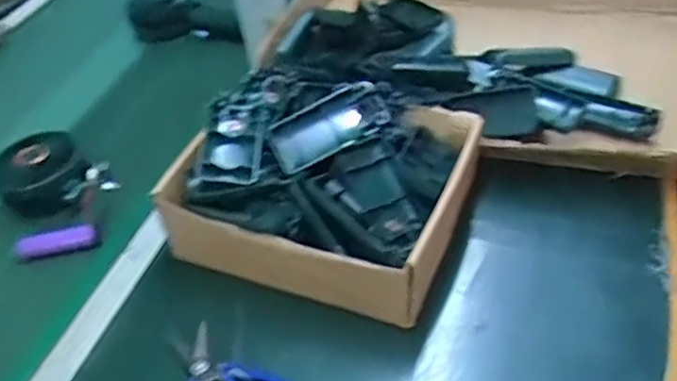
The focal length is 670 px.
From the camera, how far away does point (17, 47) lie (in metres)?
0.88

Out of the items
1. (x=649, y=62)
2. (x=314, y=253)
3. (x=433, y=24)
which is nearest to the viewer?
(x=314, y=253)

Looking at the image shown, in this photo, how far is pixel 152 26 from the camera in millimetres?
872

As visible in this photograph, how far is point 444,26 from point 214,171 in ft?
1.16

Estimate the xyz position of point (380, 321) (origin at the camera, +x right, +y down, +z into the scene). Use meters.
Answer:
(0.031, 0.095, 0.489)

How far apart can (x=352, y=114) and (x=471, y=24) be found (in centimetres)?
40.2

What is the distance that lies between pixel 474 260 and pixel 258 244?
0.557ft

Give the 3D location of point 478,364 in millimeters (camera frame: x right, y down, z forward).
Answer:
(94, 117, 455)

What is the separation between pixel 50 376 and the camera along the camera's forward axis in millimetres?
485

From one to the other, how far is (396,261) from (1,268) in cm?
35.9

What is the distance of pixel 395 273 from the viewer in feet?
1.46

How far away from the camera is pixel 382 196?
52.5 cm

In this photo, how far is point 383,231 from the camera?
50.7 cm

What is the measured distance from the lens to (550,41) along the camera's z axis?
87.3cm

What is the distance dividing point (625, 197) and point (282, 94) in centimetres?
31.0

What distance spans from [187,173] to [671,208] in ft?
1.31

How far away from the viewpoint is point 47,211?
61.7cm

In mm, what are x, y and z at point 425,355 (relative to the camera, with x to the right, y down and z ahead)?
(60, 114, 468)

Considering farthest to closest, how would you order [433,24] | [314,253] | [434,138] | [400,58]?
[433,24]
[400,58]
[434,138]
[314,253]

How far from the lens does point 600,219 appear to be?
562 mm

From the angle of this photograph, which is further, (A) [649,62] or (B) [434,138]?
(A) [649,62]

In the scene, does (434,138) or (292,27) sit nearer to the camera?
(434,138)

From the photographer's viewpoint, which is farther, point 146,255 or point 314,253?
point 146,255
